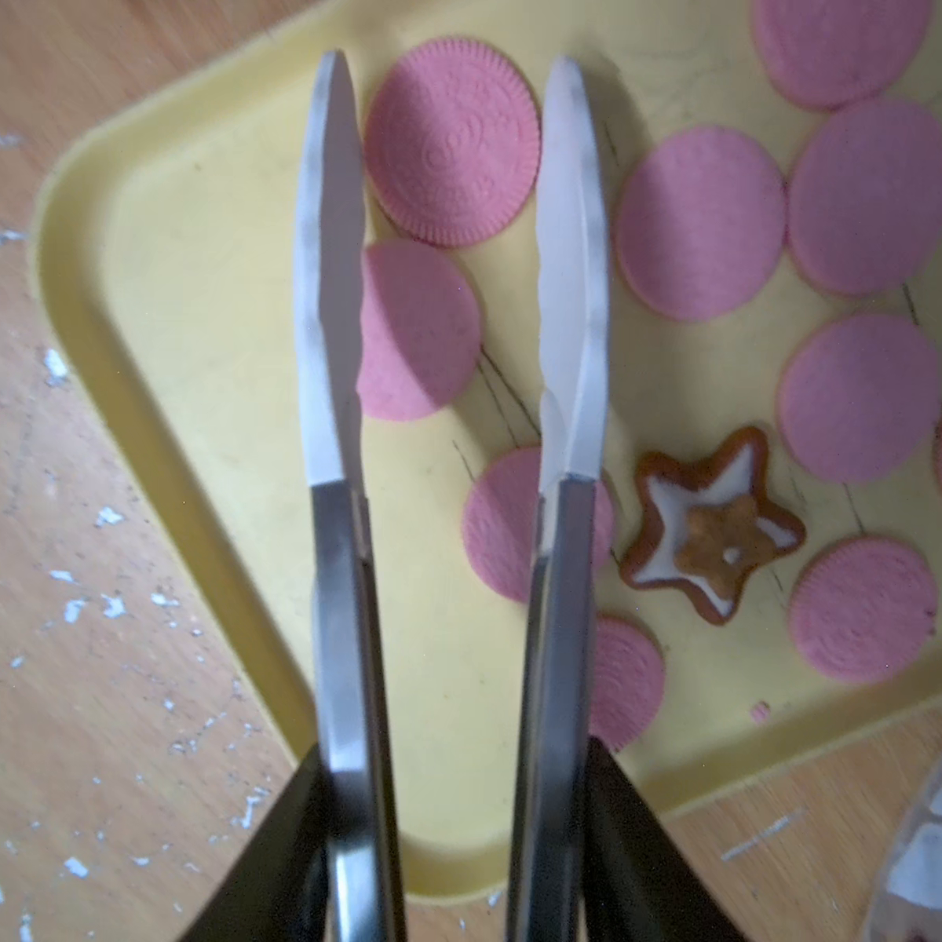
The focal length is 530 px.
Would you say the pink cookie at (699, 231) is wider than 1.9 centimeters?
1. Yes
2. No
1. Yes

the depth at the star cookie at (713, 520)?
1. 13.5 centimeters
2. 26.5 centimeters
1. 13.5 centimeters

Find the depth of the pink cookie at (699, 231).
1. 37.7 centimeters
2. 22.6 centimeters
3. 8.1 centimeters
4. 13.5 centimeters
4. 13.5 centimeters

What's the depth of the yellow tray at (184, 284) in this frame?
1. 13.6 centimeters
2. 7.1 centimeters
1. 13.6 centimeters

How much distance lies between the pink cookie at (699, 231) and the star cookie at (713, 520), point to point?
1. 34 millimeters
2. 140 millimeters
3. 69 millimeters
3. 69 millimeters

